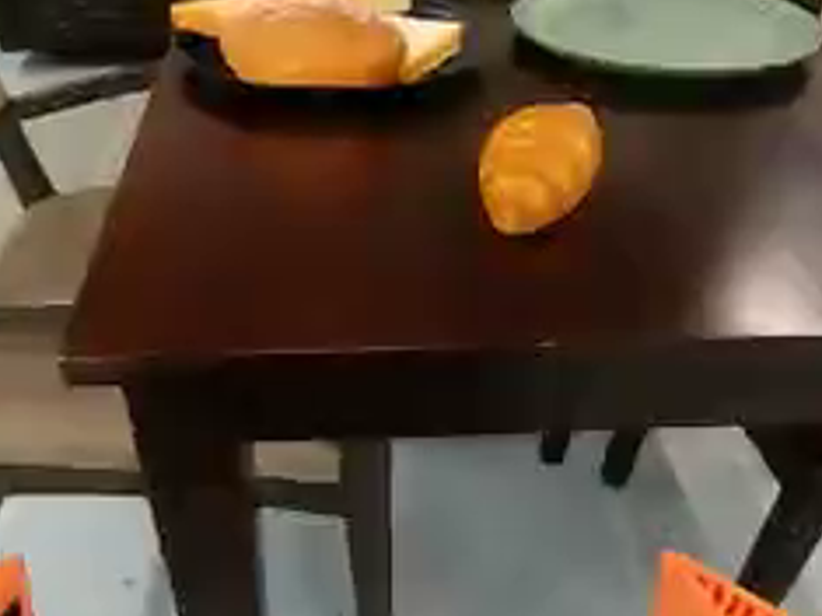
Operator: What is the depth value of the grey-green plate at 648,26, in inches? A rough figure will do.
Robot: 29 in
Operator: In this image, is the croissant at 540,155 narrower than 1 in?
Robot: nope
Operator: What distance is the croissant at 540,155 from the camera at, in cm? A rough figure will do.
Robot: 46 cm
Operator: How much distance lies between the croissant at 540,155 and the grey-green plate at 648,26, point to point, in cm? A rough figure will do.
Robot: 37 cm
